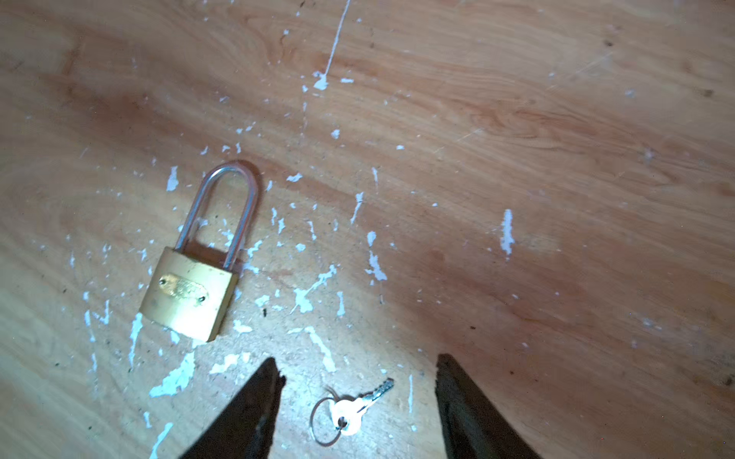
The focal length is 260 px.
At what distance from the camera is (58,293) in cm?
20.2

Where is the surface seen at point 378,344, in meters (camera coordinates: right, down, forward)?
(0.013, 0.076, 0.169)

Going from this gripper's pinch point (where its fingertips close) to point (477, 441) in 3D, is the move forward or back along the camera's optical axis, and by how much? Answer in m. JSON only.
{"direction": "back", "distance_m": 0.030}

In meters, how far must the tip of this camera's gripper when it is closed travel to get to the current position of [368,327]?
0.080

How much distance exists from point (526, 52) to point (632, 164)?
0.102 m

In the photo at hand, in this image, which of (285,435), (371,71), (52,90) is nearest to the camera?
(285,435)

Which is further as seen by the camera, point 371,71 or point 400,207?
point 371,71

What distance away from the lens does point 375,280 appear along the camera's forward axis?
0.580ft

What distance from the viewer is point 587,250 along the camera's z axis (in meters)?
0.165

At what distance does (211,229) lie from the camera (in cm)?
19.7

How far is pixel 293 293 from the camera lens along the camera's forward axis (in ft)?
0.596

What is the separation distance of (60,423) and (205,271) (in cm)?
15.0

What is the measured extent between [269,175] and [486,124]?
0.542 feet

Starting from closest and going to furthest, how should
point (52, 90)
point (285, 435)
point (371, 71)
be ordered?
point (285, 435) < point (371, 71) < point (52, 90)

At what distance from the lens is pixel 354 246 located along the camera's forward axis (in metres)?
0.183

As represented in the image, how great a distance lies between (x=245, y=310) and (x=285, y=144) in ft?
0.394

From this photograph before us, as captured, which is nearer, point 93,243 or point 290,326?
point 290,326

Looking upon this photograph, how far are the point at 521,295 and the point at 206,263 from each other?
21.1 centimetres

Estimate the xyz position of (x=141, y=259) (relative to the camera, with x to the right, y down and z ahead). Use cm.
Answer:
(-16.8, 2.8, 20.0)

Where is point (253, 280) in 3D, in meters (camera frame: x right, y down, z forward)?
(-0.075, 0.041, 0.186)

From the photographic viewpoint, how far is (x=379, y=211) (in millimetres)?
185

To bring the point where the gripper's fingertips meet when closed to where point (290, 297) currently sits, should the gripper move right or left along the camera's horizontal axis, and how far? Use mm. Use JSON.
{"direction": "left", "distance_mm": 47}

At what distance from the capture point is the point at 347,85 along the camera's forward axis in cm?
20.5

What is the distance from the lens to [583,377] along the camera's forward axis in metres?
0.154

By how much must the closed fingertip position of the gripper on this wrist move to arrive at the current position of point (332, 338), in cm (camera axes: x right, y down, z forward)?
(-1.6, 2.4, 7.9)

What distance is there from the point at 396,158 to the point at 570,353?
160 mm

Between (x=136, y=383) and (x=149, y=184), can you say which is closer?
(x=136, y=383)
